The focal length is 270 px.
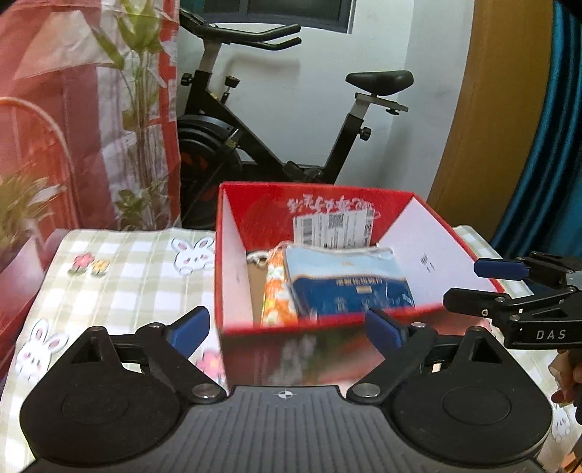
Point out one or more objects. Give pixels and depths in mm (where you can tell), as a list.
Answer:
- orange patterned packet [278,291]: 335 mm
- soft blue-and-pale-blue packet [346,284]: 314 mm
- red cardboard box [233,277]
- wooden panel [502,109]
- exercise bike [253,143]: 976 mm

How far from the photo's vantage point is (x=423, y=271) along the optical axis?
348mm

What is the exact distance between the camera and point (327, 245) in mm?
431

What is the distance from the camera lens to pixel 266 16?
95.4 centimetres

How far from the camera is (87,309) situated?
0.296m

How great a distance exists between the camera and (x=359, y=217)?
1.342 ft

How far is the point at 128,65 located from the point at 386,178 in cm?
114.4

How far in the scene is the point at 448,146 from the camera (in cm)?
66.0

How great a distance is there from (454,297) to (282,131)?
118.8 centimetres

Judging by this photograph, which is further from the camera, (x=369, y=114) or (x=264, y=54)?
(x=369, y=114)

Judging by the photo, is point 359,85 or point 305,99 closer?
point 359,85

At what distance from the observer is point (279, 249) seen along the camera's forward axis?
411mm

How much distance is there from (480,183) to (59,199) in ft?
3.508

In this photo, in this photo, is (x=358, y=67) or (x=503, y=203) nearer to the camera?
(x=503, y=203)

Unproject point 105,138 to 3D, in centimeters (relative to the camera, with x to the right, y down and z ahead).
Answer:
(-41.2, -24.4, 48.3)

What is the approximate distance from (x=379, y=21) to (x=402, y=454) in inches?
54.07

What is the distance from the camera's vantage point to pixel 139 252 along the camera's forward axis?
404 millimetres

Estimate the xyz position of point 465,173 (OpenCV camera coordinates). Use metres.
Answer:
(0.526, -0.212, 0.654)
